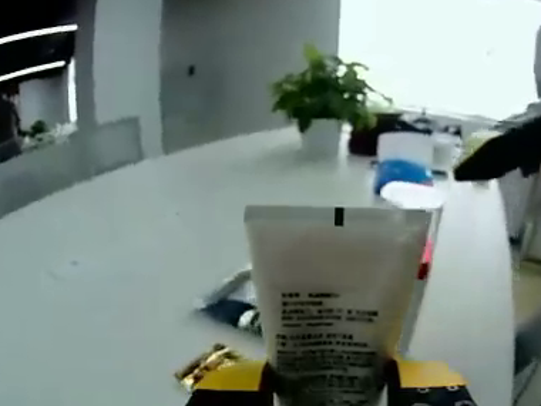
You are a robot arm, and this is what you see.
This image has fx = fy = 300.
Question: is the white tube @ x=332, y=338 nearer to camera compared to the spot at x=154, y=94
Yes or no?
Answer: yes

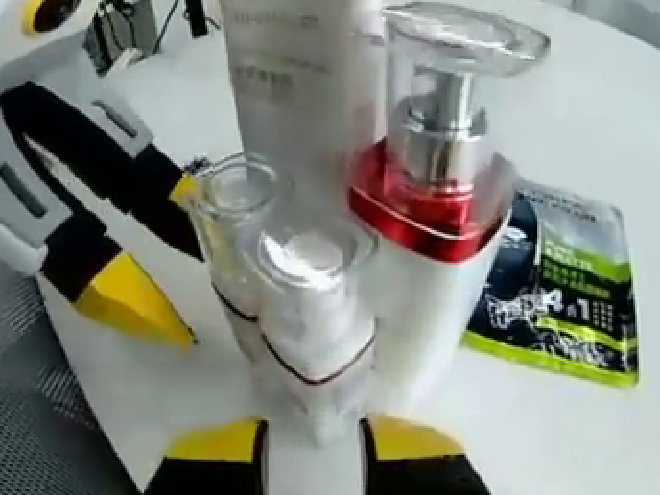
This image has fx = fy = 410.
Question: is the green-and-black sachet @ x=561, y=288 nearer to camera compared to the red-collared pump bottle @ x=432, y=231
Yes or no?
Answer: no

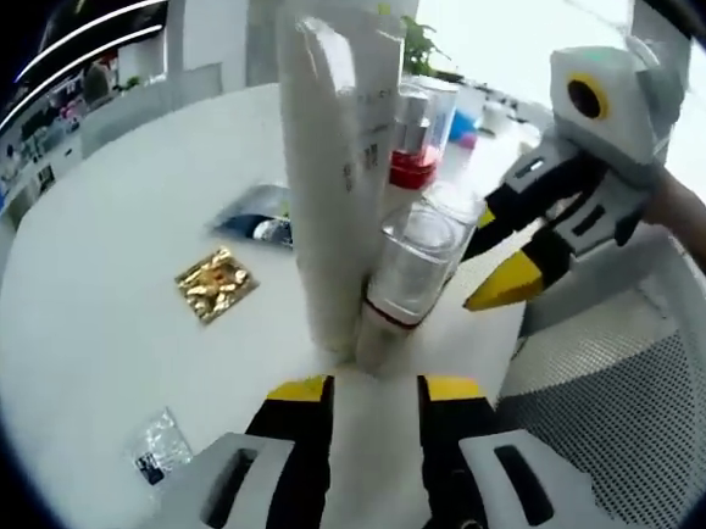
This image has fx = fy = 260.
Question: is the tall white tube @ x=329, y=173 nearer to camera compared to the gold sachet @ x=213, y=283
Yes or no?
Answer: yes

